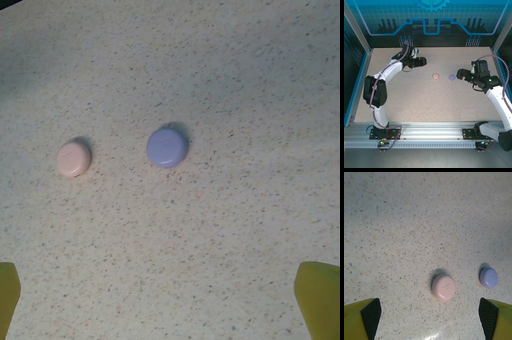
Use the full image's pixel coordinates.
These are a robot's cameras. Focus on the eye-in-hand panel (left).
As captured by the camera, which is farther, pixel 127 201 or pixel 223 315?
pixel 127 201

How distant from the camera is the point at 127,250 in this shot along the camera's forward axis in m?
0.33

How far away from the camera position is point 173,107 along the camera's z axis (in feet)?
1.17

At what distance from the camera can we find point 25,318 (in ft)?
1.14

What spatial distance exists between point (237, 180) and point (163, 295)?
0.15m

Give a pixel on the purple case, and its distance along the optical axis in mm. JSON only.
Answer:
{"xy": [167, 147], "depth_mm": 324}

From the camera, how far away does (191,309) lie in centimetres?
29.5

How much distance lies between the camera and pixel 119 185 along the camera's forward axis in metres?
0.35

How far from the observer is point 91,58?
0.42 meters

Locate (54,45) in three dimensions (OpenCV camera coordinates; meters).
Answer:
(-0.191, -0.205, 0.447)

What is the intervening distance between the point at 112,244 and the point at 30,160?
188 millimetres

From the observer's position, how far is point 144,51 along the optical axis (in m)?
0.39

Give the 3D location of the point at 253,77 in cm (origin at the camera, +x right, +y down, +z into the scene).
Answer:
(9.8, -11.0, 33.6)

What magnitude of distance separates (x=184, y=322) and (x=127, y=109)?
0.880 feet

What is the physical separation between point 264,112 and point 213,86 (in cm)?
7.0

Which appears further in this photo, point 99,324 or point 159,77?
point 159,77

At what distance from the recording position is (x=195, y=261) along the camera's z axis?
30.6cm

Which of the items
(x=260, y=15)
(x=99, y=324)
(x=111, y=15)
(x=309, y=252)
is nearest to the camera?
(x=309, y=252)
